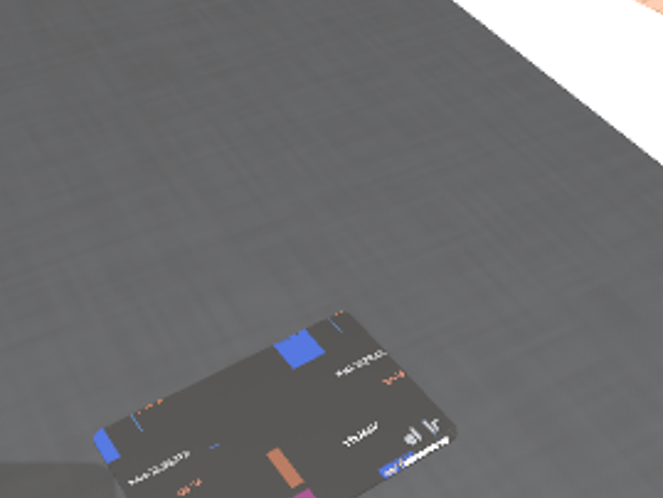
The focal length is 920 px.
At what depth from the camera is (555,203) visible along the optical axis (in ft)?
1.061

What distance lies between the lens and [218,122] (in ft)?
1.139

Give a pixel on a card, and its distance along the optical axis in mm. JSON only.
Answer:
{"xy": [269, 447], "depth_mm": 244}

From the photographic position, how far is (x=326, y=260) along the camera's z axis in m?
0.297

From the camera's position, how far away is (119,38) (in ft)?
1.266

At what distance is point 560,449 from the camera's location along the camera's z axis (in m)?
0.250
